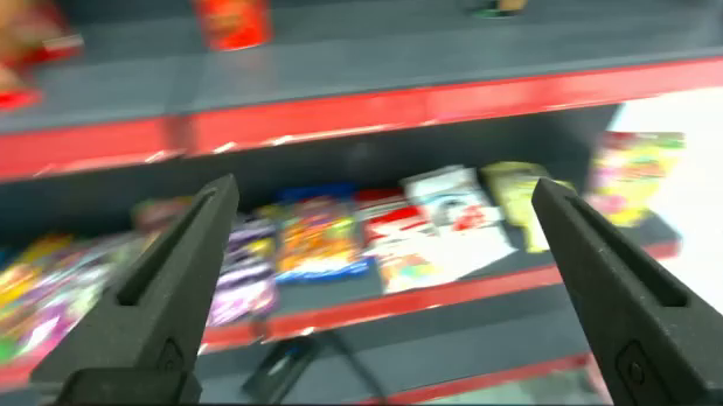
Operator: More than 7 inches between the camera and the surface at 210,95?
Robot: yes
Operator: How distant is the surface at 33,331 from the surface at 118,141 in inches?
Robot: 20.6 inches
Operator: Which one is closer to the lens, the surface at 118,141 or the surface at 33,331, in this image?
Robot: the surface at 118,141
